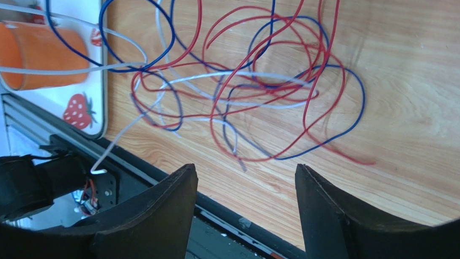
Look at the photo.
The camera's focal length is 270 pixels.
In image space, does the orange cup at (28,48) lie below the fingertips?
No.
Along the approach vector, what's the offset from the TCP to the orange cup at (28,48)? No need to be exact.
That'd be 21 cm.
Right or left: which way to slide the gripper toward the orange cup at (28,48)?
Left, no doubt.
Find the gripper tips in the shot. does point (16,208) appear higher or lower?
In the shot, point (16,208) appears lower than the gripper tips.
